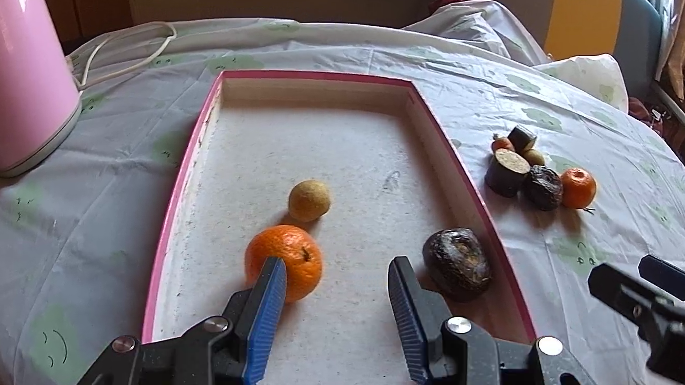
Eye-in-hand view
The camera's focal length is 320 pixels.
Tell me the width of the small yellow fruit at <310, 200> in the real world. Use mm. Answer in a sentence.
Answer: The physical width of the small yellow fruit at <310, 200> comes out to 25mm.
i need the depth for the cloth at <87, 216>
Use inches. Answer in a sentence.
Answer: The range from the camera to the cloth at <87, 216> is 7.1in.
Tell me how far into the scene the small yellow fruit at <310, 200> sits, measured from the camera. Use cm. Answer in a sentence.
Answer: Looking through the camera, the small yellow fruit at <310, 200> is about 18.5cm away.
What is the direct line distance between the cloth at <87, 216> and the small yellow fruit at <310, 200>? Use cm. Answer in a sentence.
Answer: The cloth at <87, 216> and the small yellow fruit at <310, 200> are 17.1cm apart.
